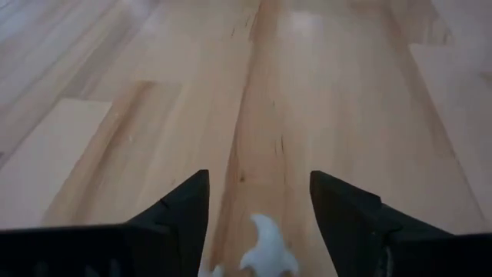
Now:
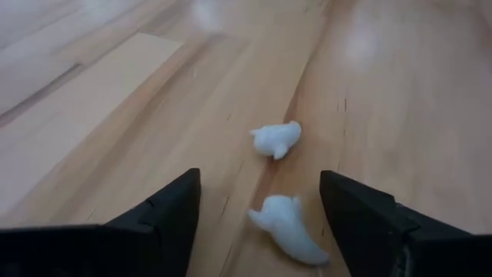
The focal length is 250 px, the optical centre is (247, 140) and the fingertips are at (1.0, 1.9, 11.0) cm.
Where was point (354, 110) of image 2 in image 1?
[291, 149]
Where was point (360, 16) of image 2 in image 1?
[288, 32]
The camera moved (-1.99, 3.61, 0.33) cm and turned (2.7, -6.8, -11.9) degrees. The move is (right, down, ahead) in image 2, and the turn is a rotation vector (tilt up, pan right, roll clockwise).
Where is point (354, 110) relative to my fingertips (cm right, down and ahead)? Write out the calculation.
Same point in image 1: (291, 149)
Lens distortion: small
Corrected for the turn = (291, 149) rotated by (-2.7, 6.8, 11.9) degrees = (318, 173)
Disparity in y = 173 − 110 = 63 px
Pixels from centre = 173 − 140 = 33 px
Depth = (focal length × move down − pixels from centre × move ahead) ÷ disparity = (250 × 3.61 − 33 × 0.33) ÷ 63 = (902.5 − 10.89) ÷ 63 = 891.61 ÷ 63 = 14.2 cm
Right of the camera = (x − centre x) × depth ÷ focal length = (354 − 247) × 14.2 ÷ 250 = 6.1 cm
Down from the camera = (y − centre y) × depth ÷ focal length = (110 − 140) × 14.2 ÷ 250 = -1.7 cm
Offset = (right, down, depth) − fingertips = (6.1, -1.7, 14.2) − (1.0, 1.9, 11.0) = (5.1, -3.6, 3.2) cm
Between the fingers? no
